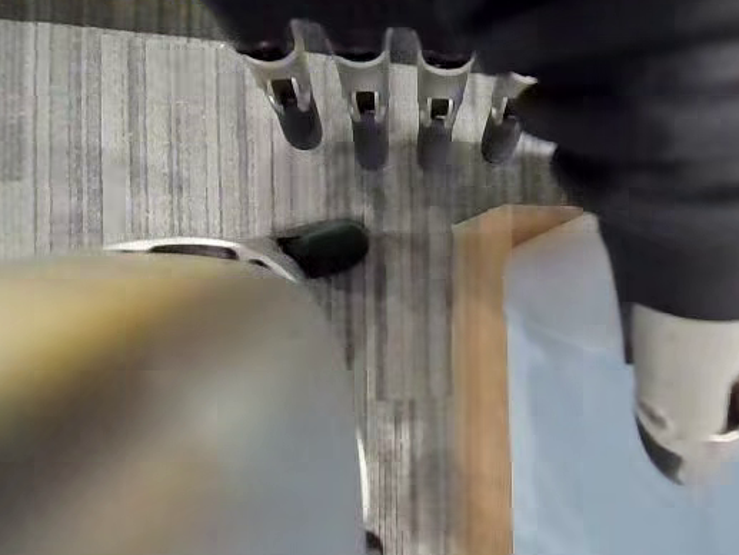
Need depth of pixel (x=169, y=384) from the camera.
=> 118 mm
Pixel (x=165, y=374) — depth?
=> 118 mm
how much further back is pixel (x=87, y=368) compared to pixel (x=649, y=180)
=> 47 mm
